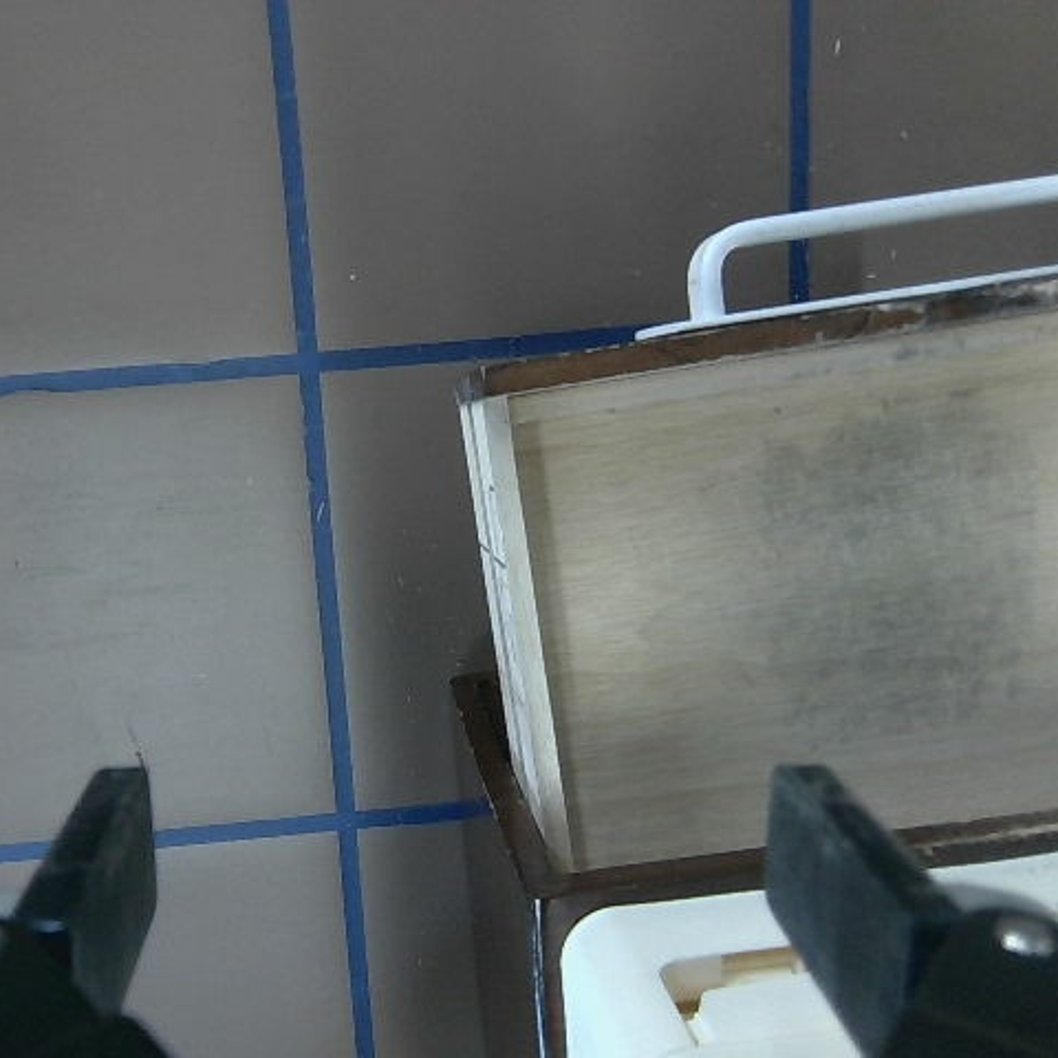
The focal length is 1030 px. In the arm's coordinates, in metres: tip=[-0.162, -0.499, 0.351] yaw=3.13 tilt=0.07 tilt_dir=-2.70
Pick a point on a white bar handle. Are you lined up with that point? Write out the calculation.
White bar handle: at (1041, 188)
Going straight down, the gripper lands at: (377, 482)
Gap right in the picture ≈ 0.221 m
Gap up in the picture ≈ 0.116 m
Picture right, in the arm's axes = (cos(yaw), sin(yaw)) = (cos(3.13), sin(3.13)) = (-1.000, 0.012)
Picture up, in the arm's axes = (-sin(yaw), cos(yaw)) = (-0.012, -1.000)
Move = gap right × picture right + gap up × picture up = 0.221 × (-1.000, 0.012) + 0.116 × (-0.012, -1.000) = (-0.222, -0.113) m
Goal = tip + move = (-0.162, -0.499) + (-0.222, -0.113) = (-0.384, -0.612) m
Distance to move = √((-0.222)² + (-0.113)²) = 0.249 m
Lined up (within 0.02 m)? 0.249 ≥ 0.02, so no
